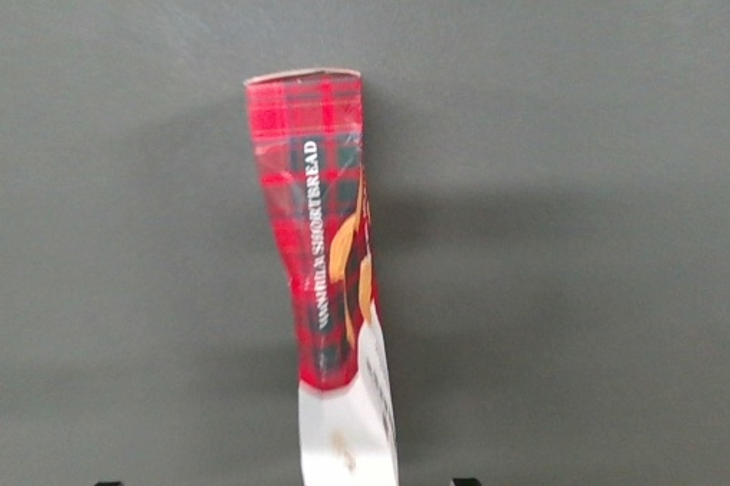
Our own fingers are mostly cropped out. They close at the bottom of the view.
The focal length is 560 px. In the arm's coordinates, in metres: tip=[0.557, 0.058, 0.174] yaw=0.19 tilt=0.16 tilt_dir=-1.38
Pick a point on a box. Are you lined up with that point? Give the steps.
Box: pixel (324, 300)
Where the gripper would land: (295, 370)
Error right in the image ≈ 0.013 m
Error up in the image ≈ 0.032 m
Image right, in the arm's axes = (cos(yaw), sin(yaw)) = (cos(0.19), sin(0.19)) = (0.982, 0.189)
Image up, in the arm's axes = (-sin(yaw), cos(yaw)) = (-0.189, 0.982)
Move = error right · image right + error up · image up = 0.013 · (0.982, 0.189) + 0.032 · (-0.189, 0.982) = (0.007, 0.034) m
New position = tip + move = (0.557, 0.058) + (0.007, 0.034) = (0.564, 0.092) m
Length of the move = √(0.007² + 0.034²) = 0.035 m
Lined up (within 0.02 m)? 0.035 ≥ 0.02, so no
